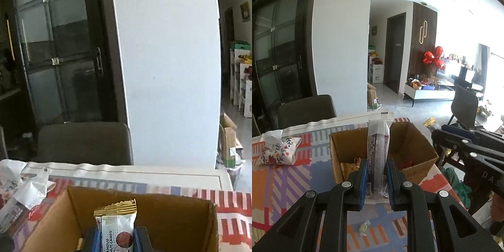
From the camera's viewpoint, is the surface at <241, 131> closer in than the surface at <236, 52>? -> Yes
From the camera's viewpoint, is the surface at <46, 52> closer in than the surface at <223, 101>? -> Yes
From the camera's viewpoint, is the surface at <22, 213> closer in than the surface at <59, 182>? -> Yes
Is the separation between the surface at <92, 58> and the camera under 0.63m? -> No
Measure how far the surface at <22, 213> and the surface at <241, 131> are from each other. [metres] -> 3.03m
